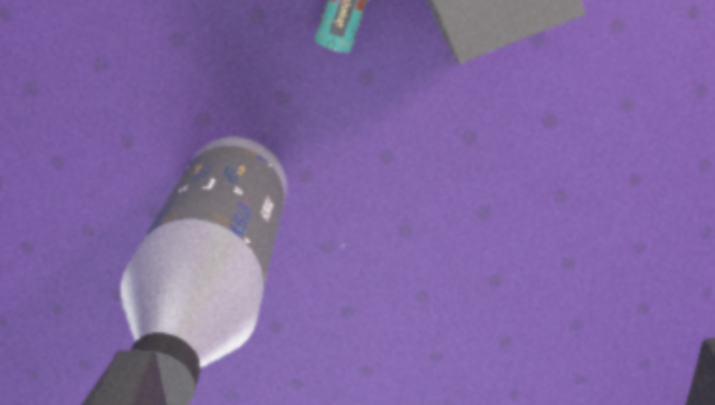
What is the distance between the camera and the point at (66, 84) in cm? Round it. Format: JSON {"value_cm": 41}
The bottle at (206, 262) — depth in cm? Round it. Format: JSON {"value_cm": 30}
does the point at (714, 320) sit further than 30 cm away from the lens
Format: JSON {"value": true}
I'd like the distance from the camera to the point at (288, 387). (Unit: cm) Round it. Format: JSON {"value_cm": 50}
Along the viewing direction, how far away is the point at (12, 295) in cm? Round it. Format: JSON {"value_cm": 47}
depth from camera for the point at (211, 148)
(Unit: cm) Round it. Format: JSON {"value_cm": 41}
